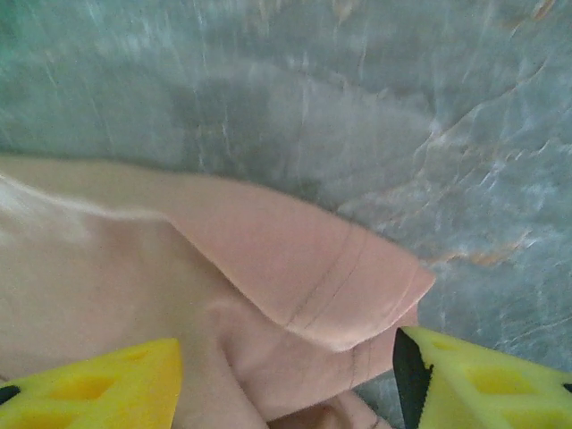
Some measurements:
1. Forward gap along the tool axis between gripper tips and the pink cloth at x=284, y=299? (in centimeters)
1.3 centimeters.
